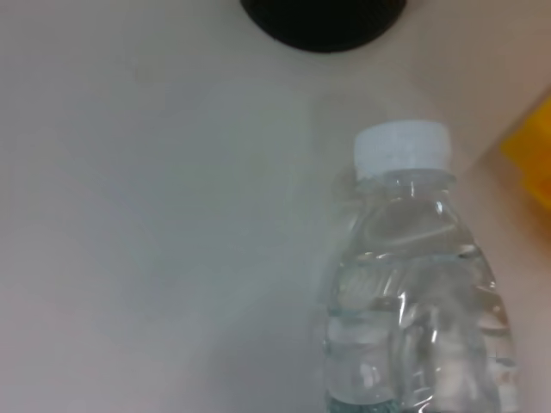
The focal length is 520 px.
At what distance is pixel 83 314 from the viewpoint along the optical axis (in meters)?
0.197

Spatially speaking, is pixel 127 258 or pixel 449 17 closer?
pixel 127 258

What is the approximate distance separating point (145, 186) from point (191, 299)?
0.161 feet

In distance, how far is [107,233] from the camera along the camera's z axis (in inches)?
8.04

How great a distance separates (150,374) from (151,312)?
0.073 ft

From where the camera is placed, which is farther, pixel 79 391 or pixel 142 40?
pixel 142 40

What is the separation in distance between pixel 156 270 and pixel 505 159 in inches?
5.87

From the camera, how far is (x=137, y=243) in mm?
204

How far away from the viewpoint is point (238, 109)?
21.7cm

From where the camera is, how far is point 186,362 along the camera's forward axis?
7.70 inches

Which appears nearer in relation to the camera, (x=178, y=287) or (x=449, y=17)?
(x=178, y=287)

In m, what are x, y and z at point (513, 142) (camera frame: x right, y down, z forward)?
(0.079, -0.022, 0.179)

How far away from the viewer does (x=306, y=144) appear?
0.216 metres

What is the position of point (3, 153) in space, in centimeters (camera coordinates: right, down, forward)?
(-11.1, -2.2, 21.0)

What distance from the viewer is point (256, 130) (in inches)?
8.50

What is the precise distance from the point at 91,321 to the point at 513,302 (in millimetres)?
162

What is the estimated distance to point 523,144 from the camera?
175 mm

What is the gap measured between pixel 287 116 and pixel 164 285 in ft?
0.277

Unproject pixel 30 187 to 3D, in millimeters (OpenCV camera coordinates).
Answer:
(-99, -8, 207)

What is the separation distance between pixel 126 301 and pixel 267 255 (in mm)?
56

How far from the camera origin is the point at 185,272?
202 millimetres
